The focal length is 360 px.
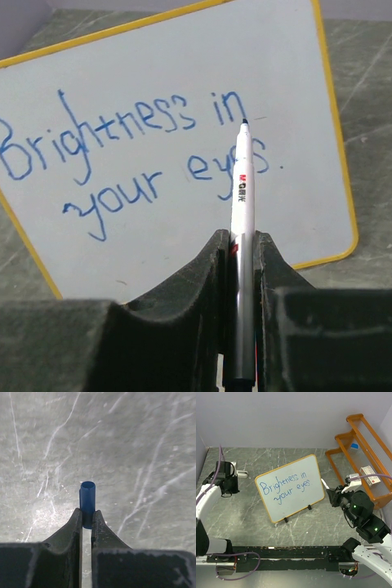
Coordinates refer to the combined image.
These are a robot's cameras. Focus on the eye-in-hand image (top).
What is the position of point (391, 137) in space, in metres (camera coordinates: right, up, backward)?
(0.265, 0.081, -0.446)

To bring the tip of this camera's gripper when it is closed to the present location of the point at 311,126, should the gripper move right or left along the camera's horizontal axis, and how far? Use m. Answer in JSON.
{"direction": "right", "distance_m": 0.088}

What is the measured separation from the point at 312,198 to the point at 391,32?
0.388 metres

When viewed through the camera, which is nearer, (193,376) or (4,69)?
(193,376)

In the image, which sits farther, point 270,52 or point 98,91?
point 98,91

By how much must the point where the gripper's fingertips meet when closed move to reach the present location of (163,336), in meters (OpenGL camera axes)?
(-0.025, -0.002, 0.096)

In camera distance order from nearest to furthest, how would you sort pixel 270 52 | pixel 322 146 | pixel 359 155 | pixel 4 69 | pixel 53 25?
pixel 270 52
pixel 322 146
pixel 4 69
pixel 359 155
pixel 53 25

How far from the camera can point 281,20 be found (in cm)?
29.3

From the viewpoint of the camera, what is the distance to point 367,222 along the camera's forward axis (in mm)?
402

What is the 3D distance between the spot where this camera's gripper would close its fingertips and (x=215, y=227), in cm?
23.0

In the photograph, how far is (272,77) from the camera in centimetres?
31.3

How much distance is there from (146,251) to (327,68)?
0.263 metres

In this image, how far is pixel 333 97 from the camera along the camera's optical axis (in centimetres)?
30.9

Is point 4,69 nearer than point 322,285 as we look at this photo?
Yes

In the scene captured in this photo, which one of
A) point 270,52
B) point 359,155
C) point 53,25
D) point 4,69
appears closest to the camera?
point 270,52

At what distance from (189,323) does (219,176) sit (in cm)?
29.3

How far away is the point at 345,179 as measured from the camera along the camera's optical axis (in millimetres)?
335

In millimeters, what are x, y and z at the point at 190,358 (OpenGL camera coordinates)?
(-1, -31, -69)

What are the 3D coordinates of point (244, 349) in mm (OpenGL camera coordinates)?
(14, -46, -105)

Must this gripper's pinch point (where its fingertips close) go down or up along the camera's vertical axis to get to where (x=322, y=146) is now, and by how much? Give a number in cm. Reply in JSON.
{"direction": "up", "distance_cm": 6.7}

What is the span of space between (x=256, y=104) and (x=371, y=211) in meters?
0.208

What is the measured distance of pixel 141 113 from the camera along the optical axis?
1.133 ft

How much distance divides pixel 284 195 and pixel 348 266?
0.410ft

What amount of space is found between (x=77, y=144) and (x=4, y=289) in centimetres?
29.3

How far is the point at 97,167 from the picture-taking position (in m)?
0.373

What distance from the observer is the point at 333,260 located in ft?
1.226

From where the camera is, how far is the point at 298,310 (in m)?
0.033
